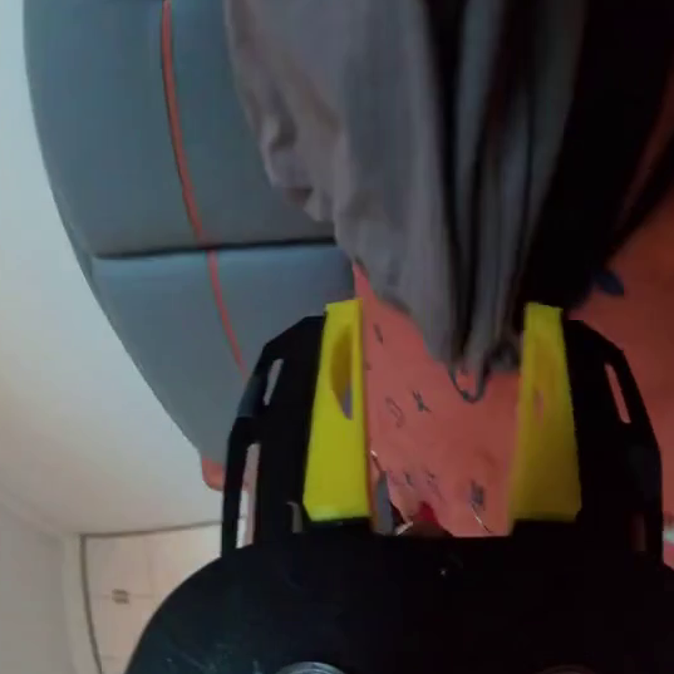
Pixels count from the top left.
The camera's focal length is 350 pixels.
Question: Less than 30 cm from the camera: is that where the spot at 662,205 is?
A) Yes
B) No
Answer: A)

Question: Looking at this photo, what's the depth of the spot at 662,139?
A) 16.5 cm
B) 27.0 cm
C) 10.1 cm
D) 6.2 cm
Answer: C)

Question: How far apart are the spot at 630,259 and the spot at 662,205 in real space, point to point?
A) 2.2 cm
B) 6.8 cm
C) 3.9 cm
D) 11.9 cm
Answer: C)

